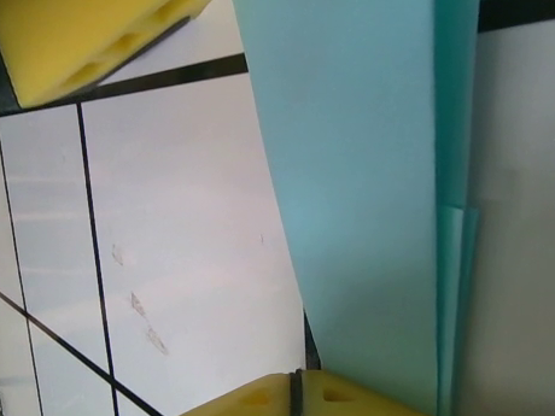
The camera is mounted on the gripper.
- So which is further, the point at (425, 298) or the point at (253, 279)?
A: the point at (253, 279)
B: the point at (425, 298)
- A
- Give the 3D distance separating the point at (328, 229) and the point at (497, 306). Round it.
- 1 in
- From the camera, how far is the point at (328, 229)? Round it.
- 3 in
